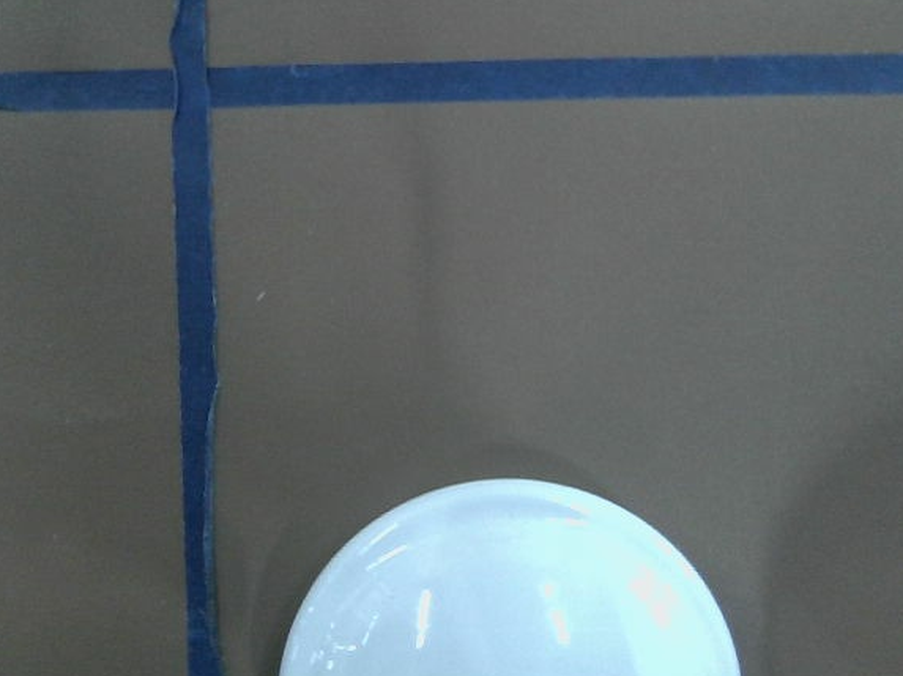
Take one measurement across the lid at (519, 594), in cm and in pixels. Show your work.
Actual size ≈ 9.8 cm
Edge pixels: (308, 594), (711, 594)
Apparent size = 711 - 308 = 403 px
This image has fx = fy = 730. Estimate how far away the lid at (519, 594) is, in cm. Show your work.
Distance from the camera = focal length × actual size / apparent size = 730 × 9.8 / 403 = 17.8 cm
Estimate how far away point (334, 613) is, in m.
0.177
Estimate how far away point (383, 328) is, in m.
0.182
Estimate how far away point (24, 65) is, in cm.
18.0
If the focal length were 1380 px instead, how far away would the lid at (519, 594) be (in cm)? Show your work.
Distance from the camera = focal length × actual size / apparent size = 1380 × 9.8 / 403 = 33.6 cm
